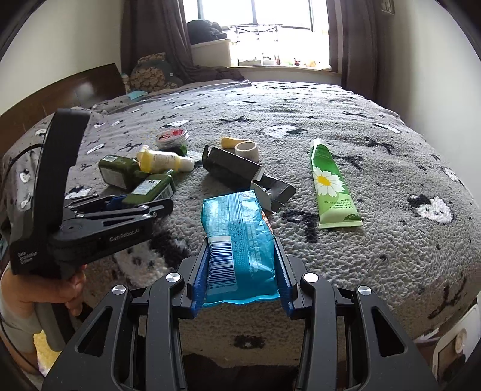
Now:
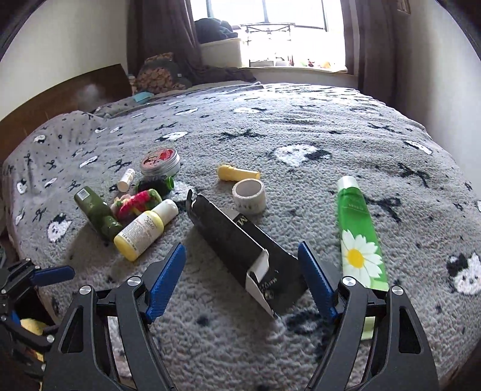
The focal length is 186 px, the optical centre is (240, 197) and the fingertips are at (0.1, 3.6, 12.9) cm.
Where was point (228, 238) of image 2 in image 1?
[236, 166]
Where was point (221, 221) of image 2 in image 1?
[231, 158]
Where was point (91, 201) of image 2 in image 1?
[121, 160]
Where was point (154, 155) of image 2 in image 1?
[167, 133]
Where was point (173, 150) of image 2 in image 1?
[183, 129]
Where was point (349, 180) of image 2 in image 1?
[318, 141]
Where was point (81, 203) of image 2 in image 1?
[110, 164]
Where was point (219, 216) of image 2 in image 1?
[229, 156]
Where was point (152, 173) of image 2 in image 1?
[166, 145]
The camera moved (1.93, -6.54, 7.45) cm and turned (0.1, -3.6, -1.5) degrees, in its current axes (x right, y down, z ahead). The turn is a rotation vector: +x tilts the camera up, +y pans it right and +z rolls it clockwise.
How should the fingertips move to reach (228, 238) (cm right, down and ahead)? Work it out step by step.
Match in image 1: (236, 166)
Lens distortion: small
Without the rotation = (236, 166) rotated by (-0.1, 3.6, 1.5) degrees = (248, 166)
Shift in y = 166 − 238 = -72 px
Pixels from centre = 166 − 197 = -31 px
Depth = (focal length × move down − pixels from centre × move ahead) ÷ shift = (186 × (-6.54) − (-31) × 7.45) ÷ (-72) = (-1216.44 − (-230.95)) ÷ (-72) = -985.49 ÷ (-72) = 13.7 cm
Right of the camera = (x − centre x) × depth ÷ focal length = (228 − 240) × 13.7 ÷ 186 = -0.9 cm
Down from the camera = (y − centre y) × depth ÷ focal length = (238 − 197) × 13.7 ÷ 186 = 3.0 cm
From the fingertips = (right, down, depth) − fingertips = (-0.9, 3.0, 13.7) − (0.1, 3.6, 12.9) = (-1.0, -0.6, 0.8) cm
Is that point where the fingertips would close? maybe
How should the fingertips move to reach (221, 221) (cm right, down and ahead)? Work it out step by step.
Match in image 1: (231, 158)
Lens distortion: small
Without the rotation = (231, 158) rotated by (-0.1, 3.6, 1.5) degrees = (244, 158)
Shift in y = 158 − 221 = -63 px
Pixels from centre = 158 − 197 = -39 px
Depth = (focal length × move down − pixels from centre × move ahead) ÷ shift = (186 × (-6.54) − (-39) × 7.45) ÷ (-63) = (-1216.44 − (-290.55)) ÷ (-63) = -925.89 ÷ (-63) = 14.7 cm
Right of the camera = (x − centre x) × depth ÷ focal length = (221 − 240) × 14.7 ÷ 186 = -1.5 cm
Down from the camera = (y − centre y) × depth ÷ focal length = (221 − 197) × 14.7 ÷ 186 = 1.9 cm
From the fingertips = (right, down, depth) − fingertips = (-1.5, 1.9, 14.7) − (0.1, 3.6, 12.9) = (-1.6, -1.7, 1.8) cm
Is that point where the fingertips would close? no
